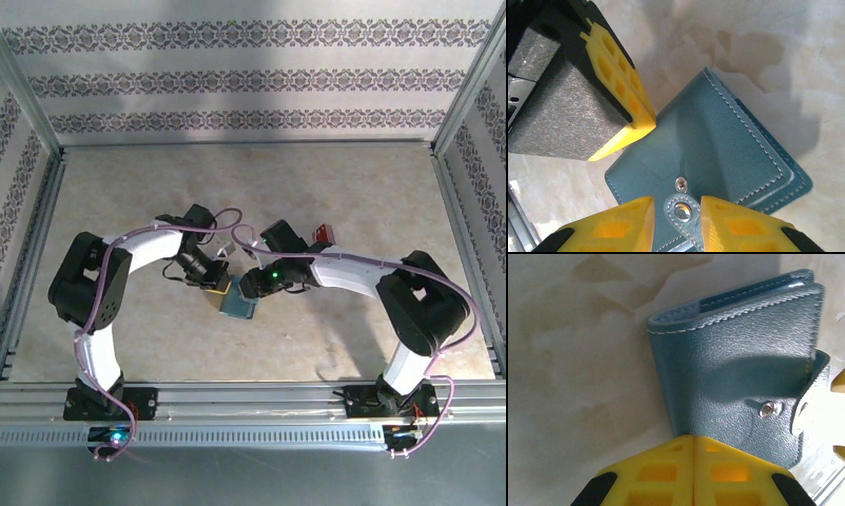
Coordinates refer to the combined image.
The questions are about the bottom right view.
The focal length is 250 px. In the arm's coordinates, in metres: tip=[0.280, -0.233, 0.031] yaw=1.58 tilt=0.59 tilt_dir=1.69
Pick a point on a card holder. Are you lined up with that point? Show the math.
Card holder: at (739, 363)
Going straight down, the gripper lands at: (672, 424)
Error right in the picture ≈ 0.018 m
Error up in the picture ≈ 0.032 m
Picture right, in the arm's axes = (cos(yaw), sin(yaw)) = (cos(1.58), sin(1.58)) = (-0.009, 1.000)
Picture up, in the arm's axes = (-sin(yaw), cos(yaw)) = (-1.000, -0.009)
Move = error right × picture right + error up × picture up = 0.018 × (-0.009, 1.000) + 0.032 × (-1.000, -0.009) = (-0.032, 0.018) m
New position = tip + move = (0.280, -0.233) + (-0.032, 0.018) = (0.248, -0.215) m
Distance to move = √((-0.032)² + 0.018²) = 0.037 m
Lined up (within 0.02 m)? 0.037 ≥ 0.02, so no
